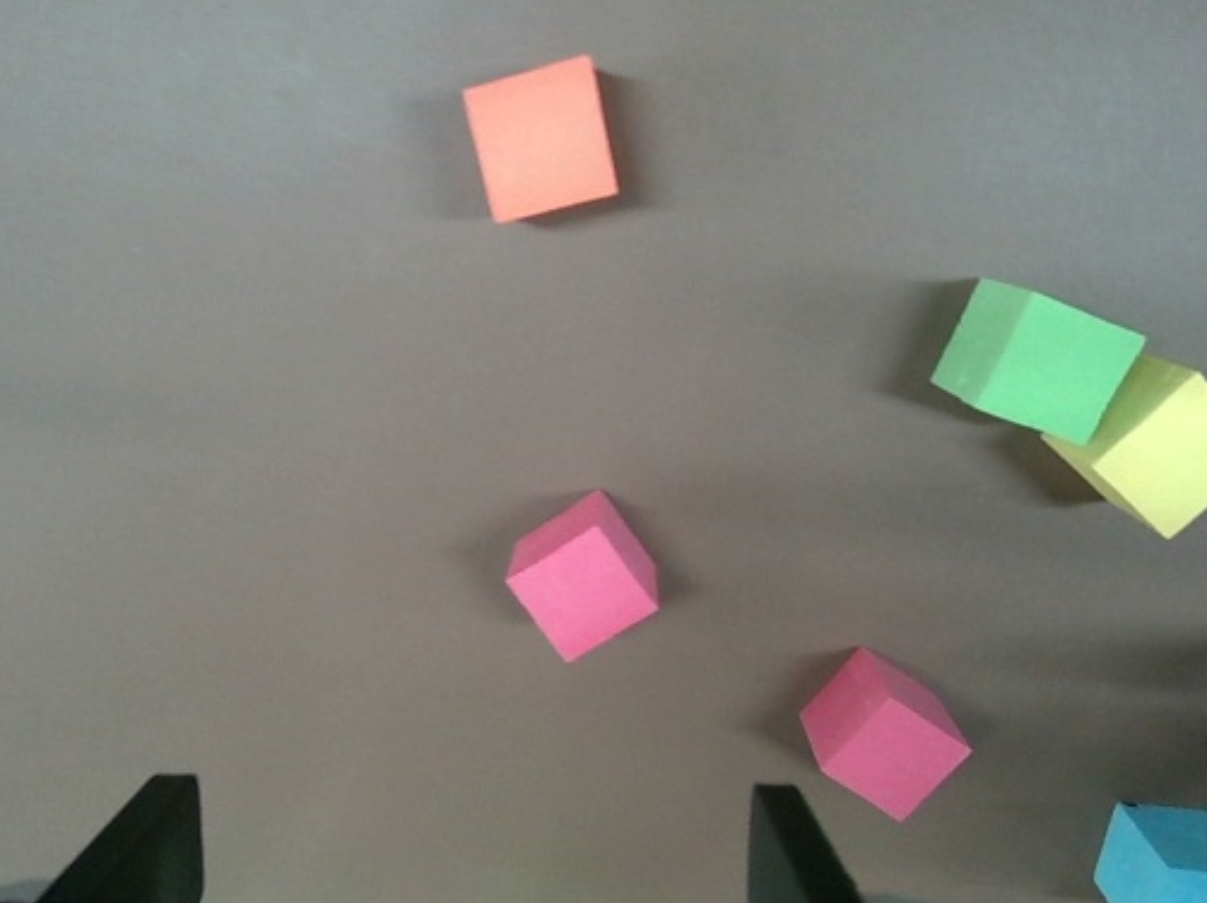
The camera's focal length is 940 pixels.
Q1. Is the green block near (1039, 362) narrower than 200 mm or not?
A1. Yes

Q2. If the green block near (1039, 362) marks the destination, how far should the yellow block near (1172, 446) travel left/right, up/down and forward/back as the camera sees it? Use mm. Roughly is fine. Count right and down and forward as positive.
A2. [-69, -40, -7]

